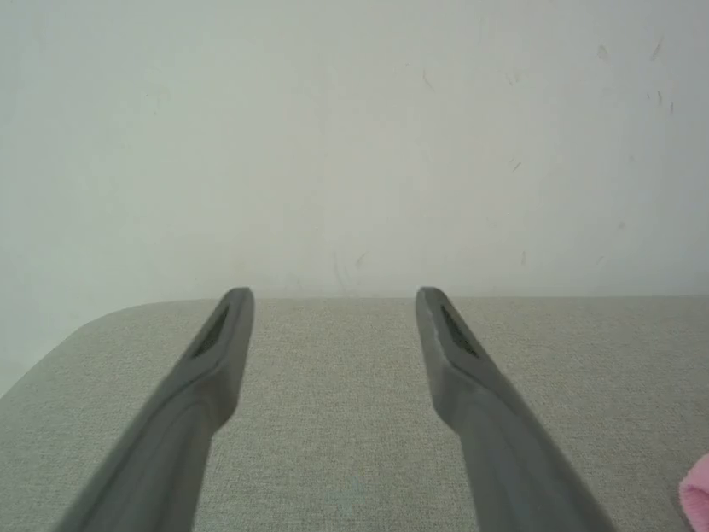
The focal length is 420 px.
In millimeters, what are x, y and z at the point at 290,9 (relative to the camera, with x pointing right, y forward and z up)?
(-71, 445, 285)

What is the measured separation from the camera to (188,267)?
599 millimetres

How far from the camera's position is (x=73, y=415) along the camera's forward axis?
1.107 ft

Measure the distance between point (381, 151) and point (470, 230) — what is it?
164mm

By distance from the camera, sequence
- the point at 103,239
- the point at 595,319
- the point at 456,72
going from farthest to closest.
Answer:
the point at 103,239, the point at 456,72, the point at 595,319

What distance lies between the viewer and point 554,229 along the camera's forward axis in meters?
0.566

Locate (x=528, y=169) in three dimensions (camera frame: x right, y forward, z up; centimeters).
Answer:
(22.0, 52.7, 12.3)

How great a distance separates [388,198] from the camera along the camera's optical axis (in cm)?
54.9

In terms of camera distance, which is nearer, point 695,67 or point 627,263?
point 695,67

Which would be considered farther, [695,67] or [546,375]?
[695,67]

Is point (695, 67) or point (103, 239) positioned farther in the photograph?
point (103, 239)

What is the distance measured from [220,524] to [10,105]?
0.554 meters

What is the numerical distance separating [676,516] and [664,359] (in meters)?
0.140

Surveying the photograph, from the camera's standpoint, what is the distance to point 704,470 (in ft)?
0.741

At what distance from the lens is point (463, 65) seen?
0.468m

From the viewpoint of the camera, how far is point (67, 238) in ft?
1.897

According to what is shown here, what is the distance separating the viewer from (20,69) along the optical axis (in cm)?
47.3

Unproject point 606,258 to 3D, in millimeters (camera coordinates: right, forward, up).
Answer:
(351, 585, 11)

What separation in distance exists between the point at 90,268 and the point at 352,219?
1.274 feet

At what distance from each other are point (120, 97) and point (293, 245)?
28.2 centimetres

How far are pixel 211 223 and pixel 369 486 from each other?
41.9 cm

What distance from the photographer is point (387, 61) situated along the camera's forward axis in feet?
1.534

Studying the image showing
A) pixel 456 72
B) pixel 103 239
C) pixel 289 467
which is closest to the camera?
pixel 289 467
